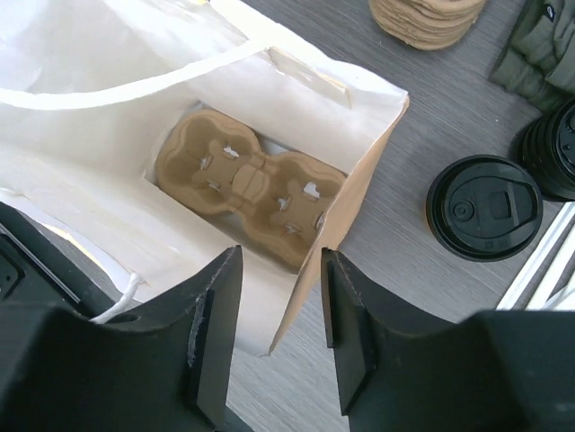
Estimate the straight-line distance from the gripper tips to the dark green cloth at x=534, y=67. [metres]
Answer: approximately 0.357 m
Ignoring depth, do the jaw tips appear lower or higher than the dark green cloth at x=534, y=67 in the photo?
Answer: lower
